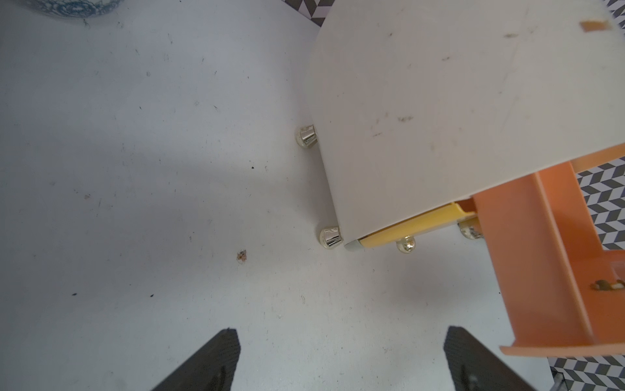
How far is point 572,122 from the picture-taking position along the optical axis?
10.2 cm

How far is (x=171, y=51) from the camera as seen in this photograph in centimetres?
22.7

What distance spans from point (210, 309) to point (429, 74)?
0.230m

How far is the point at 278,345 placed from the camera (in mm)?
209

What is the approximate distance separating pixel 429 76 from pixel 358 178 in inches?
2.99

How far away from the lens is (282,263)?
0.234 m

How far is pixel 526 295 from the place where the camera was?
0.375 feet

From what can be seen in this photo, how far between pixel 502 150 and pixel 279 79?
0.920 ft

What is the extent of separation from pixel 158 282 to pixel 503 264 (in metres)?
0.237

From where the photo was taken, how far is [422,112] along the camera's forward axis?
13.1cm

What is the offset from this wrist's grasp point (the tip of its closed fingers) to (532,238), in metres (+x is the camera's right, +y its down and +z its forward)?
(0.106, -0.035, 0.016)

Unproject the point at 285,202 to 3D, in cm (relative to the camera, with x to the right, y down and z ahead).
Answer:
(-4.7, -0.2, 25.5)

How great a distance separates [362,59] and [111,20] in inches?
9.37

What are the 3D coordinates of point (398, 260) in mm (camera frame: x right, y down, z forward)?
(113, 81, 342)

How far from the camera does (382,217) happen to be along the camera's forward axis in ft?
0.514

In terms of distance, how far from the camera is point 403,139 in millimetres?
139

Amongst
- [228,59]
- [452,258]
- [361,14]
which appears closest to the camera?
[361,14]

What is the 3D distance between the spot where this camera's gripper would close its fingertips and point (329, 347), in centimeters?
17.2

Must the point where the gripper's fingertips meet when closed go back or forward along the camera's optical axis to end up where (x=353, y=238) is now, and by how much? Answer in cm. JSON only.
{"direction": "forward", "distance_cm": 9.0}

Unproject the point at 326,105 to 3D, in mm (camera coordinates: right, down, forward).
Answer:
(1, -84, 197)

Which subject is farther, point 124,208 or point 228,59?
point 228,59

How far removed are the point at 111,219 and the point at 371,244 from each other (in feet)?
0.661

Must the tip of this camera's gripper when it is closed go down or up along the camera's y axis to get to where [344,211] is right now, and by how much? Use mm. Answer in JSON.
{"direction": "up", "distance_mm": 45}

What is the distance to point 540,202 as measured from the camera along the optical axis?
0.108 metres

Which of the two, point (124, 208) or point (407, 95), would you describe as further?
point (124, 208)

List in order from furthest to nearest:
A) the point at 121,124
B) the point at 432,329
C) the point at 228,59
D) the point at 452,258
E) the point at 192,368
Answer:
the point at 452,258 > the point at 432,329 > the point at 228,59 > the point at 121,124 > the point at 192,368
